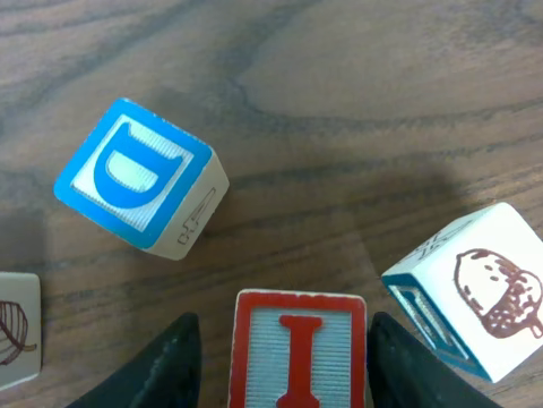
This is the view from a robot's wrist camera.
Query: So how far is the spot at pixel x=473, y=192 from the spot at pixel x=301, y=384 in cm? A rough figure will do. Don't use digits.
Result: eight centimetres
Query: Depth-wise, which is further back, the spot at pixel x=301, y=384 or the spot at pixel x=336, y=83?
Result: the spot at pixel x=336, y=83
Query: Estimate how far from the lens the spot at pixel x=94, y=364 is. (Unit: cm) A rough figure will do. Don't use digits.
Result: eleven centimetres
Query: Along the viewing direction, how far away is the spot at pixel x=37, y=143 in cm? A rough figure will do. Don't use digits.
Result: twelve centimetres
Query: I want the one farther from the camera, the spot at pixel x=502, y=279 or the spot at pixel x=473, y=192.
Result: the spot at pixel x=473, y=192
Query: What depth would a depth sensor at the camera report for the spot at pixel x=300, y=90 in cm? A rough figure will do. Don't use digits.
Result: thirteen centimetres
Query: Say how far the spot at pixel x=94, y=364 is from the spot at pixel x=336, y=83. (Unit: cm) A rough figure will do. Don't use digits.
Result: twelve centimetres
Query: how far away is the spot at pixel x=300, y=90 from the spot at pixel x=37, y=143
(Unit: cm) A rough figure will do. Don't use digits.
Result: nine centimetres
